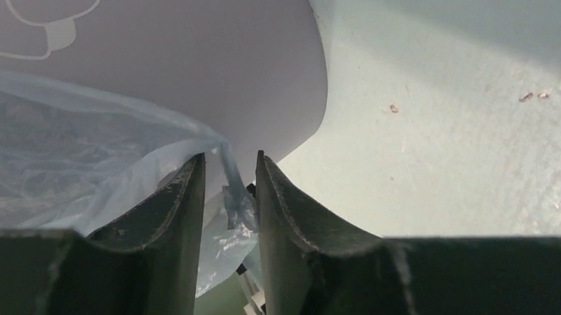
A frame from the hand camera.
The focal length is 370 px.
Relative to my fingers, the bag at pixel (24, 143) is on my left.
